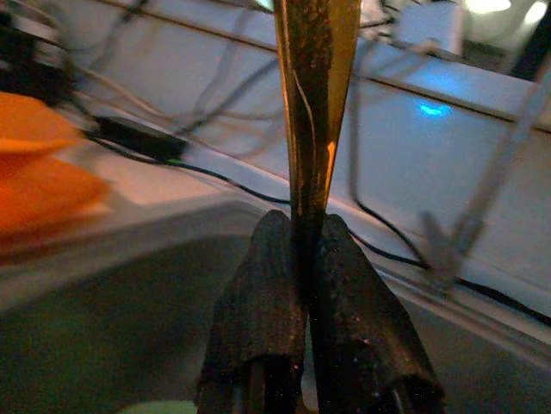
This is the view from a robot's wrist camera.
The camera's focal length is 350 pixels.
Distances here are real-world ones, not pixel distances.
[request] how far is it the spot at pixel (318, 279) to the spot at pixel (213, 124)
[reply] Roughly 483 mm
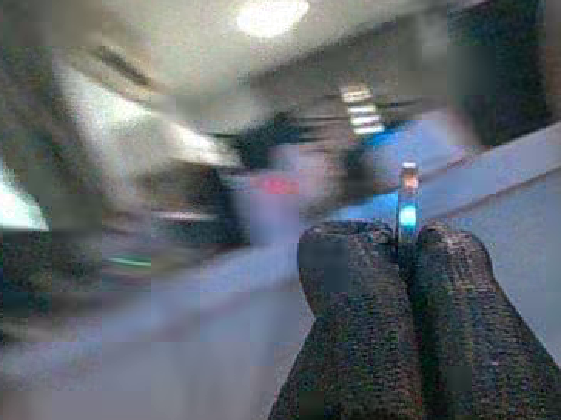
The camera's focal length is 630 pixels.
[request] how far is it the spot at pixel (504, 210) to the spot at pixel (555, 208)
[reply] Roughly 43 mm
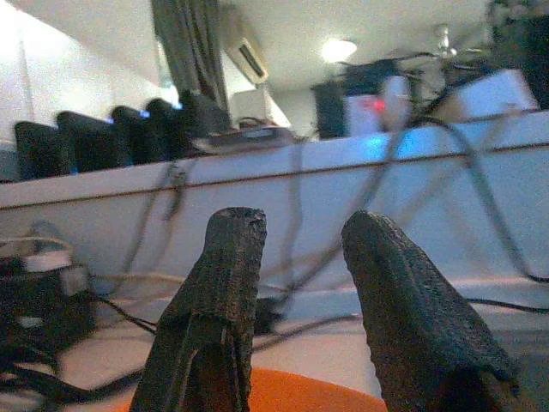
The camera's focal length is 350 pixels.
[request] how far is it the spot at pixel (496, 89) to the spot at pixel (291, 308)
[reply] Roughly 368 mm
